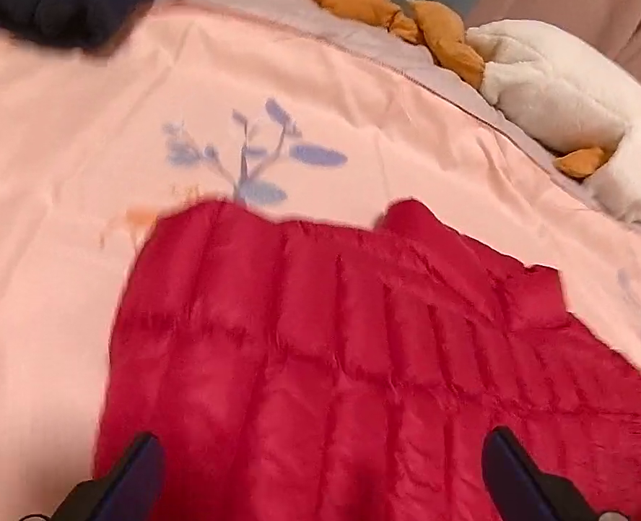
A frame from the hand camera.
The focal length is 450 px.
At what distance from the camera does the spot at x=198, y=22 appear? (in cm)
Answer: about 43 cm
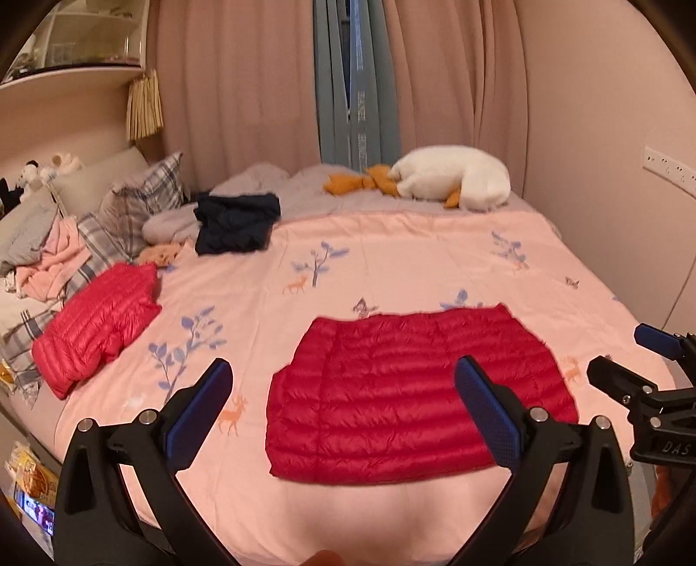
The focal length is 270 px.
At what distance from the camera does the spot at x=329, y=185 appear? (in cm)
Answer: about 110 cm
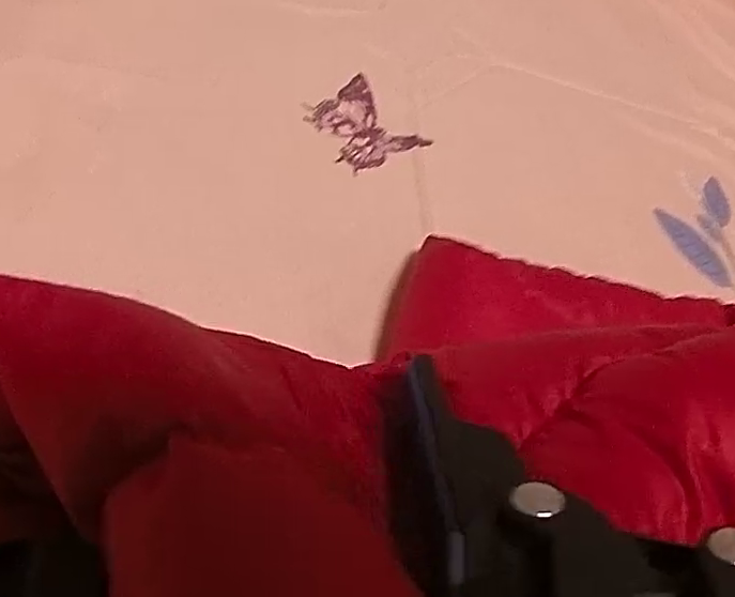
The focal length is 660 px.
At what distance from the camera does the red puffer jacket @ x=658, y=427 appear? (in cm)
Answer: about 13 cm
